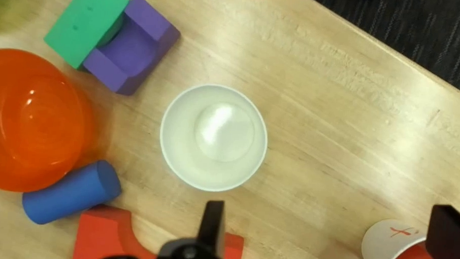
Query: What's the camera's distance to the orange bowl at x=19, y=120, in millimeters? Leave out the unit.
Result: 356
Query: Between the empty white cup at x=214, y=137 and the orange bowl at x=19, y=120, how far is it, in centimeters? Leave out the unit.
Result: 19.3
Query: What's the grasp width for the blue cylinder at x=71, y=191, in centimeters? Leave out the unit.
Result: 3.4
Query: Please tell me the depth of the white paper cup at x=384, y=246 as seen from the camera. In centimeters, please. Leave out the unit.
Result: 31.5
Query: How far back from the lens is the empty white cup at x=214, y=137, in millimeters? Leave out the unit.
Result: 328
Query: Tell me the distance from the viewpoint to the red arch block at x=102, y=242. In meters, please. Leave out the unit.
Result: 0.340
